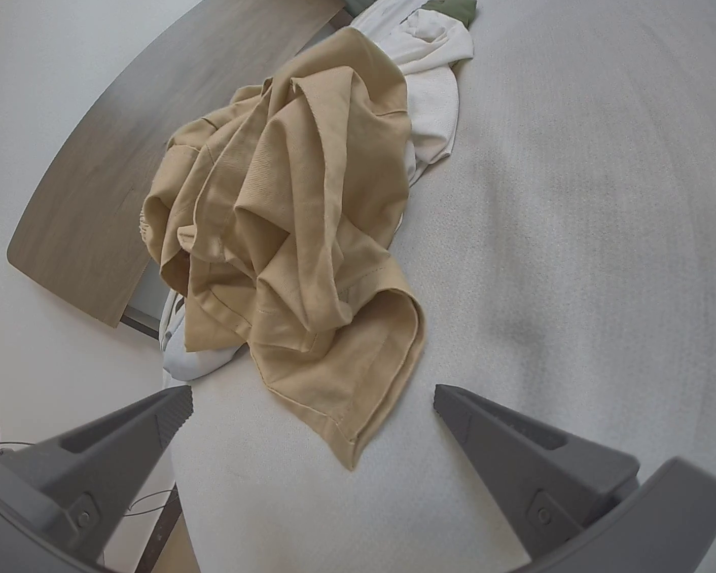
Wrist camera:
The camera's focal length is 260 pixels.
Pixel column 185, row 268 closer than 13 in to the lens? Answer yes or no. Yes.
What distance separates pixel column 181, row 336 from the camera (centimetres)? The camera is 23.4 cm from pixel column 181, row 336.
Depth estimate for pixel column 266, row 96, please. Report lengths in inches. I'd say 4.6 in.
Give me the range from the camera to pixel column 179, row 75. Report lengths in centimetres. 49.7 cm from the camera.
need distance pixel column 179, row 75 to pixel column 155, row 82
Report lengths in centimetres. Roughly 7.5 cm in a straight line.
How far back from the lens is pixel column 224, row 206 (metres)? Roughly 0.123 m from the viewpoint.
